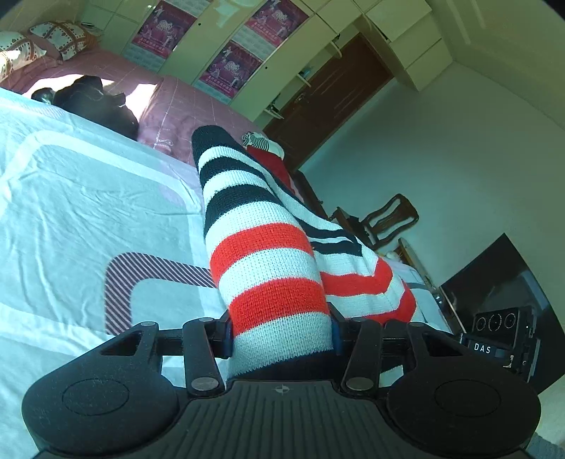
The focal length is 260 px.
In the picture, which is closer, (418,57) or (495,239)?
(495,239)

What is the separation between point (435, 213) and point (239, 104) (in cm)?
221.3

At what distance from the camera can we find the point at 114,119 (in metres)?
0.684

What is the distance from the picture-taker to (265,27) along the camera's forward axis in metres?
1.746

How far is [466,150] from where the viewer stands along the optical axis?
2114 mm

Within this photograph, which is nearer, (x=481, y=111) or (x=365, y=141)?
(x=481, y=111)

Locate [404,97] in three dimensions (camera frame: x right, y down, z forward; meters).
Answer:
(1.587, -1.909, 2.762)

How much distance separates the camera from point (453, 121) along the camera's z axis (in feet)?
7.382

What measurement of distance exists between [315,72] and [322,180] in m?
1.448

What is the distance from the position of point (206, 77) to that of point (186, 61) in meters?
0.251

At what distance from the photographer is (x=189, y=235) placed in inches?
12.89

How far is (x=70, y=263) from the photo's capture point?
18.6 cm

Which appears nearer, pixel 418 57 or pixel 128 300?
pixel 128 300

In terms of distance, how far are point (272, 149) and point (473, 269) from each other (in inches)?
66.73

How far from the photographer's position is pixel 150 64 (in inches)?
67.25

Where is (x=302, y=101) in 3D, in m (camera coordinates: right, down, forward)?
(0.248, -1.765, 2.894)

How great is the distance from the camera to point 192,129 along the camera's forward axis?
43.13 inches

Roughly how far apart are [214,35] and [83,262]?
2401 millimetres

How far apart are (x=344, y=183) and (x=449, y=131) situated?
1.475m

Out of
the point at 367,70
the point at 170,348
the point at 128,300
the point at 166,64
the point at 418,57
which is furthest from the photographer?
the point at 367,70

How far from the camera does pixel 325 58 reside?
246.0 centimetres

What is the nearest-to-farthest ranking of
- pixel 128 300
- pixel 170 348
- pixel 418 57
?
pixel 170 348 → pixel 128 300 → pixel 418 57

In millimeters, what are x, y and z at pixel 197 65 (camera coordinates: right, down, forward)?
(-758, -1606, 1877)
